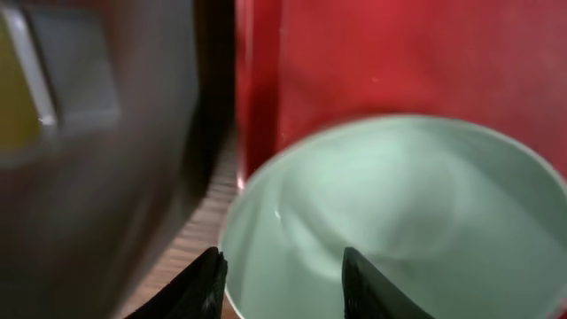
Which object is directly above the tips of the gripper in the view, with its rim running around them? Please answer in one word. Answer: Bowl
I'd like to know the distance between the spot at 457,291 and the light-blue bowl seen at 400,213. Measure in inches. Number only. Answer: 1.7
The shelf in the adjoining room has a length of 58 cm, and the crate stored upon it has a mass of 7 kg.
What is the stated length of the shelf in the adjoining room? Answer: 58 cm
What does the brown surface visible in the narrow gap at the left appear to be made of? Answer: It appears to be made of wood.
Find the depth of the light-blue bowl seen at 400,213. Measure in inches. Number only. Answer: 5.6
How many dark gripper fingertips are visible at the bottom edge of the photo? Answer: Two dark gripper fingertips are visible.
